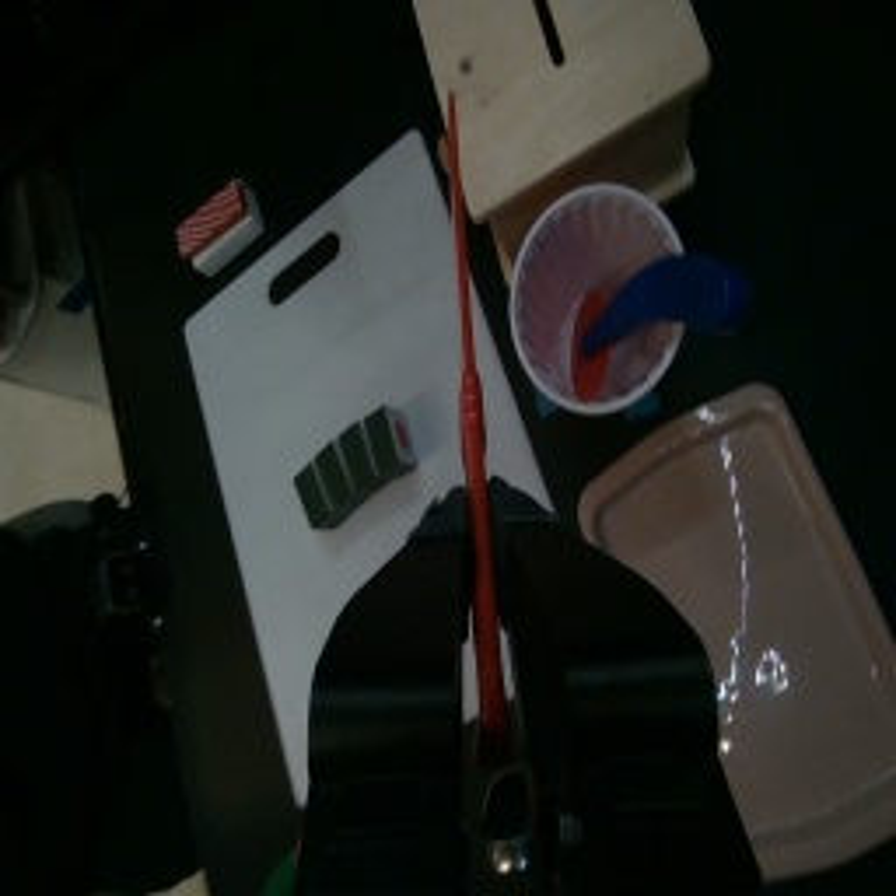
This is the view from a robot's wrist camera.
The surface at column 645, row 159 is 5 cm above the table.
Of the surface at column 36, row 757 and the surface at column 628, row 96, the surface at column 628, row 96 is higher.
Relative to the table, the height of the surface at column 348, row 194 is 0 cm.
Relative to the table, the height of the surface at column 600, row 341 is 6 cm.
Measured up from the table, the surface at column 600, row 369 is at 5 cm.
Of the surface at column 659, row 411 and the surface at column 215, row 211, the surface at column 215, row 211 is higher.
